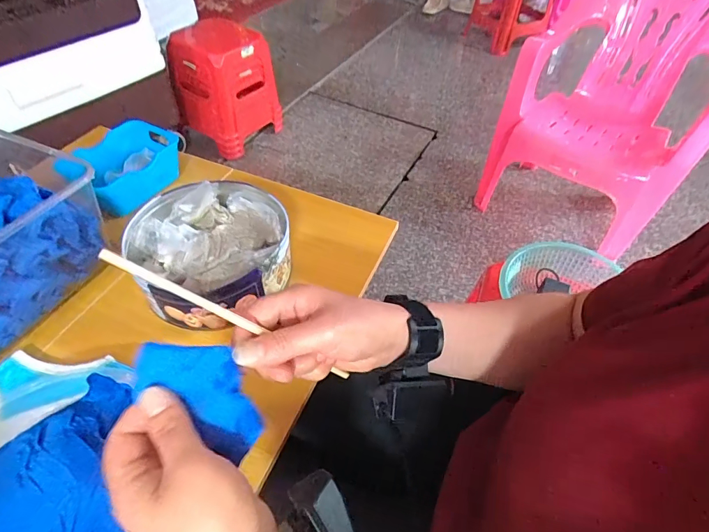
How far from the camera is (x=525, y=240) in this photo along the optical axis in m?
1.237

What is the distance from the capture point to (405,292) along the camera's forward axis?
112.0 cm

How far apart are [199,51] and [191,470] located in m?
1.341

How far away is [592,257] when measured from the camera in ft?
2.525

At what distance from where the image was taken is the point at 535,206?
1.314 meters

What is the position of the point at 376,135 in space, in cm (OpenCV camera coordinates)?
(8.2, -48.7, 154.4)

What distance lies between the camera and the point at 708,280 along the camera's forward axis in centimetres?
22.6

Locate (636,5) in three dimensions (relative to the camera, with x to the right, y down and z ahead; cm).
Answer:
(74.2, -68.3, 108.9)

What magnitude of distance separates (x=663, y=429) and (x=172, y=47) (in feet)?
5.040

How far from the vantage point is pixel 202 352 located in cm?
28.4

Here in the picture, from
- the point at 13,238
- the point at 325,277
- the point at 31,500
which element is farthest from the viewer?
the point at 325,277

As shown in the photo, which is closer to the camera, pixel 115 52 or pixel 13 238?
pixel 13 238

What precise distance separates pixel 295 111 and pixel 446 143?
586 millimetres

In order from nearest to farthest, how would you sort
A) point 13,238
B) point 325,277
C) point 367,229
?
1. point 13,238
2. point 325,277
3. point 367,229

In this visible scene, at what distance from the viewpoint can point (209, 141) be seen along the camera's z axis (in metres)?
1.397

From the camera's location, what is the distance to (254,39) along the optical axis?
1.284 metres

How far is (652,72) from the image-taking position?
3.662 ft

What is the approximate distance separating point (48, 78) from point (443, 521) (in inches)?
46.31

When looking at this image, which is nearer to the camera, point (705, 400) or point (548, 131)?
point (705, 400)

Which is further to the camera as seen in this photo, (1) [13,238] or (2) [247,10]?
(2) [247,10]

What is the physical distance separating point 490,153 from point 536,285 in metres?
0.531

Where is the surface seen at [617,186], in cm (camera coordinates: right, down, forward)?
(64.4, -19.5, 101.3)

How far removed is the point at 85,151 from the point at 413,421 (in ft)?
1.929
